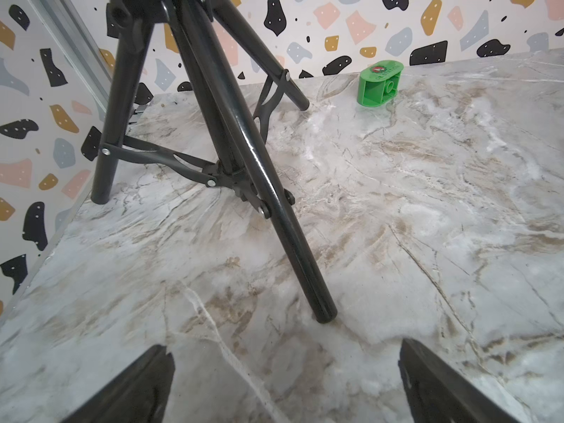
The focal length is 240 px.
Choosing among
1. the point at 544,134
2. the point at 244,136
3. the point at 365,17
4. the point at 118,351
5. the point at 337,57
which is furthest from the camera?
the point at 337,57

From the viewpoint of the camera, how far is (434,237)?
194 millimetres

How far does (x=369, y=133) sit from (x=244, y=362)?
0.853 ft

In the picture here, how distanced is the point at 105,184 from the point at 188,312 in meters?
0.15

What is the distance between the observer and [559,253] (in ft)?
0.57

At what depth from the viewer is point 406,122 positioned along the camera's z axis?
29.3cm

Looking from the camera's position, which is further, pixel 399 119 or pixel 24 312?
pixel 399 119

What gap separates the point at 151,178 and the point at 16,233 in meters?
0.16

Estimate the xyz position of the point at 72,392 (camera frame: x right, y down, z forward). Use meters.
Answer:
(-0.138, 0.112, 0.155)

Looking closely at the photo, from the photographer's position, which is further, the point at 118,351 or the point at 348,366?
the point at 118,351

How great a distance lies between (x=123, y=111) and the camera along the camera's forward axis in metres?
0.19

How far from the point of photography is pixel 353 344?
0.502 feet

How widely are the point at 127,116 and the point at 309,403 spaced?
23.5cm

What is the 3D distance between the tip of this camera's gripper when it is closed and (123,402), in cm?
5.4

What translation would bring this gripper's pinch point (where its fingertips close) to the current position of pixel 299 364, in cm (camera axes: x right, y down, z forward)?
(1.0, 3.9, 5.6)

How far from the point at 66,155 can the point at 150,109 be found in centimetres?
13.1

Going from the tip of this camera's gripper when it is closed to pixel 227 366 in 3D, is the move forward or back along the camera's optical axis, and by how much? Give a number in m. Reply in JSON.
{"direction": "forward", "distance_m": 0.060}

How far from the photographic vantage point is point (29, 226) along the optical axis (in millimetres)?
290

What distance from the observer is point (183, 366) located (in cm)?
15.6

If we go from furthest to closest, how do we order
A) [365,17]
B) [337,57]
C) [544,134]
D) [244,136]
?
[337,57] → [365,17] → [544,134] → [244,136]

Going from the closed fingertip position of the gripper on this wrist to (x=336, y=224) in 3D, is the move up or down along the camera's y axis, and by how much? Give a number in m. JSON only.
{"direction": "up", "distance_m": 0.042}

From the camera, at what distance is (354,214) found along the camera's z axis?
21.7cm

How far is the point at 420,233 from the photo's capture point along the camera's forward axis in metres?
0.20

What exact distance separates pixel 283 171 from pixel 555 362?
0.24 m

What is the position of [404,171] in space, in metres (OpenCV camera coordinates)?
(0.126, -0.038, 0.243)

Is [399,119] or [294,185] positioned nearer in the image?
[294,185]

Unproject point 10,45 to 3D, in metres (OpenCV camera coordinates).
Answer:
(-0.319, -0.184, 0.293)
